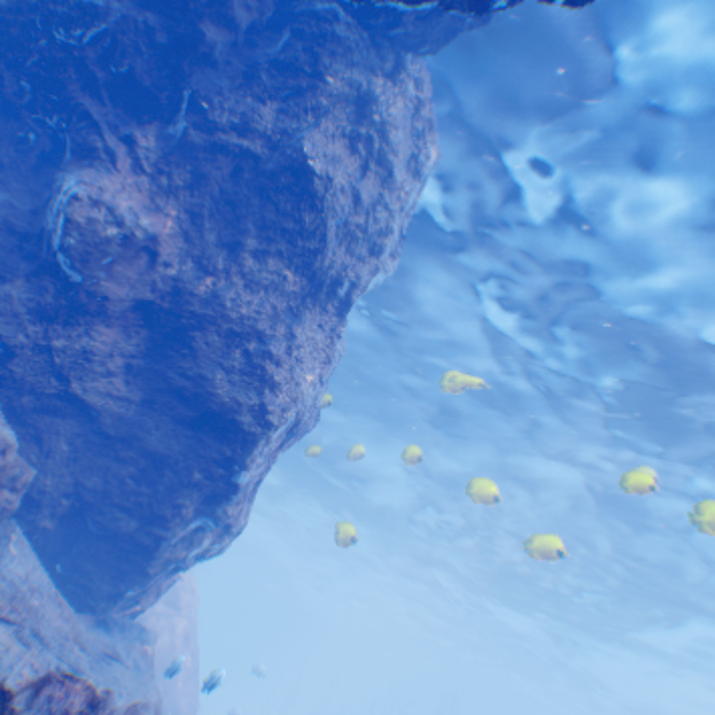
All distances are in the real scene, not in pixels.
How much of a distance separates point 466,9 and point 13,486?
7372mm

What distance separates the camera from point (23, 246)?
26.1ft

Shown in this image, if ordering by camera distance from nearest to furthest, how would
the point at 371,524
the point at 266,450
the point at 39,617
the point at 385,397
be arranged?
the point at 39,617, the point at 266,450, the point at 385,397, the point at 371,524

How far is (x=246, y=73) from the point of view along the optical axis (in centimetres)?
821

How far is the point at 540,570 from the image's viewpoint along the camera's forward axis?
2998cm

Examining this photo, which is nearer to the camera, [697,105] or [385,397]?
[697,105]

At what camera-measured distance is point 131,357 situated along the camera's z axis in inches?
341

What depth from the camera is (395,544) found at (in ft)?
121

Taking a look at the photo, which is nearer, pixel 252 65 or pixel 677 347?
pixel 252 65

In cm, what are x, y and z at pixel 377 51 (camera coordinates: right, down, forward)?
(23, -409, 871)

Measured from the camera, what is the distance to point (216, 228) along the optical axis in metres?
8.66

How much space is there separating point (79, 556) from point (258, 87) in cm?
732

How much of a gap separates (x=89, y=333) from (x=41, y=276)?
0.93m

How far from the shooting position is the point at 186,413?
8.80 meters

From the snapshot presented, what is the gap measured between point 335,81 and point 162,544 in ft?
22.9

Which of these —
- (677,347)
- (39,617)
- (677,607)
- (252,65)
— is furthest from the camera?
(677,607)

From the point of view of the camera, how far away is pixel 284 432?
31.7 ft

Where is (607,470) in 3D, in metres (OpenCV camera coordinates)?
(7.09, 3.26, 19.27)

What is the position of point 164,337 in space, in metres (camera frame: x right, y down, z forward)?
(-2.71, -0.28, 8.72)

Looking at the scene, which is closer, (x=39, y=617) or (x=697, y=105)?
(x=39, y=617)

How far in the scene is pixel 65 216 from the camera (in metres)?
7.31

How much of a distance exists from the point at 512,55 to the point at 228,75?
165 inches

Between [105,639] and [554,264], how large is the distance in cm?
1019
